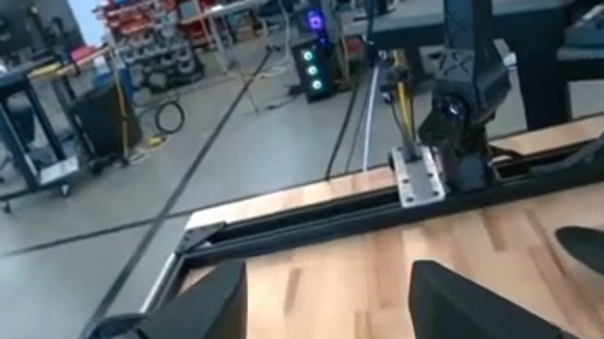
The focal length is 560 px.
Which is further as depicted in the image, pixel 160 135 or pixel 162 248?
pixel 160 135

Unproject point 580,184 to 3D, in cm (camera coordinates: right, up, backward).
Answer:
(30.6, -1.7, -62.3)

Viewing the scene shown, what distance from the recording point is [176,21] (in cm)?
523.9

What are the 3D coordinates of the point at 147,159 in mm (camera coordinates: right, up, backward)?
(-1164, 75, -4136)

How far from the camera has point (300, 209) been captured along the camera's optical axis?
73.3 cm

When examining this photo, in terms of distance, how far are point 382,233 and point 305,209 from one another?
12.0 cm

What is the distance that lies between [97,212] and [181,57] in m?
2.349

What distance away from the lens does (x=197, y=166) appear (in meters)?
3.706

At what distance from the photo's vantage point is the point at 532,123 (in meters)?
0.969

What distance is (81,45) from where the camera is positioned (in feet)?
16.348

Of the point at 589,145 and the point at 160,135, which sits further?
the point at 160,135

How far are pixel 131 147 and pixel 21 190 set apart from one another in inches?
33.81

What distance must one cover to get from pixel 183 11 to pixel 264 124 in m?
1.827

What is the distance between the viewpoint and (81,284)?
2.594 m

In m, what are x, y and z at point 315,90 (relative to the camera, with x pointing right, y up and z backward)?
(0.097, 0.593, -4.231)

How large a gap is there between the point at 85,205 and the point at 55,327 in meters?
1.415

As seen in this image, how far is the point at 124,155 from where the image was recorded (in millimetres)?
4184

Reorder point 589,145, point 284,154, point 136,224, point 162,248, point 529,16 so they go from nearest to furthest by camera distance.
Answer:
point 589,145 → point 529,16 → point 162,248 → point 136,224 → point 284,154

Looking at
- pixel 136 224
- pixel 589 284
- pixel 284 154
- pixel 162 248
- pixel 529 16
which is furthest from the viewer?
pixel 284 154

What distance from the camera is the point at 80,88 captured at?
4.410 metres

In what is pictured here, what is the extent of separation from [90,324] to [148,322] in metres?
2.416

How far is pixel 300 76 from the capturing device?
4223 millimetres

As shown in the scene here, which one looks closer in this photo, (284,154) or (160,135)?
(284,154)
